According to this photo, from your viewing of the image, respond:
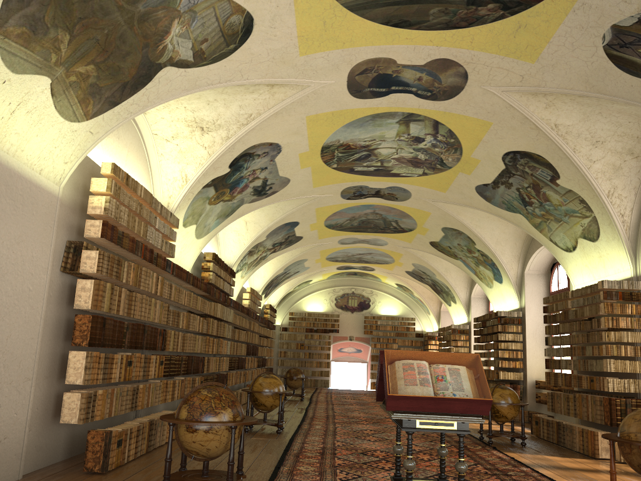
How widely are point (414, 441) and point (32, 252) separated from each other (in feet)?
30.2

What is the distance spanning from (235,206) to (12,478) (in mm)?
9844

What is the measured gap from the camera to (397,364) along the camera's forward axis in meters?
7.07

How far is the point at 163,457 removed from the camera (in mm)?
9685

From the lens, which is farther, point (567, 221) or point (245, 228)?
point (245, 228)

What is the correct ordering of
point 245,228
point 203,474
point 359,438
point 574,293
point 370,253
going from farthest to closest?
point 370,253, point 245,228, point 574,293, point 359,438, point 203,474

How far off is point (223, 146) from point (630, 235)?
9.51 m

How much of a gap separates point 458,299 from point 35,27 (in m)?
24.8

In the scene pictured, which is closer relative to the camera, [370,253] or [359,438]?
[359,438]

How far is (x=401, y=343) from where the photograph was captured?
36588 mm

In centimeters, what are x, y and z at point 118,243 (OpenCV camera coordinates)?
(-341, -14, 938)

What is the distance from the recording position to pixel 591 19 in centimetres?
848

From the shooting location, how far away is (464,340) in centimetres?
2860

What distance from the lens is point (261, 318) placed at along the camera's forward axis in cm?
2837

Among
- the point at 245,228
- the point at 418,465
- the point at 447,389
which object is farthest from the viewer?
the point at 245,228

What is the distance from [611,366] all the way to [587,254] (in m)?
3.59

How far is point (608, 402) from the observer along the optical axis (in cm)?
1187

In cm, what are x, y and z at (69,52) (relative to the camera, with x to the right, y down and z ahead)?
(-320, -255, 709)

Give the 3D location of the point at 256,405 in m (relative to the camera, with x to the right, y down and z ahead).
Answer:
(-1.56, 3.77, 13.61)

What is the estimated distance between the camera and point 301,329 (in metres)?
36.9

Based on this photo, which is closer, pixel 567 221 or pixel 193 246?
pixel 567 221

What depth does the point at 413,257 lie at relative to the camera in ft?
90.9

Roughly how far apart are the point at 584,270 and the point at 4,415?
13.8m
